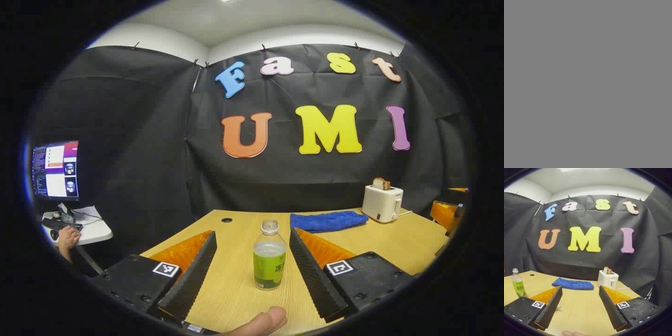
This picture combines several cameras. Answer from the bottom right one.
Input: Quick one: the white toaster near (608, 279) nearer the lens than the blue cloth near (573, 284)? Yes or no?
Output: Yes.
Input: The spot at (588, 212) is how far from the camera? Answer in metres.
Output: 0.838 metres.
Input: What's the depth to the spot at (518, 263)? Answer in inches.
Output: 26.7 inches.
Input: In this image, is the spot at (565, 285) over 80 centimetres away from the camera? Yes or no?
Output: No.
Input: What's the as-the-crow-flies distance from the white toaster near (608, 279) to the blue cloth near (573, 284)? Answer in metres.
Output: 0.306 metres.
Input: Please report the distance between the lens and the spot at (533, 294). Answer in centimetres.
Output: 31.4 centimetres.
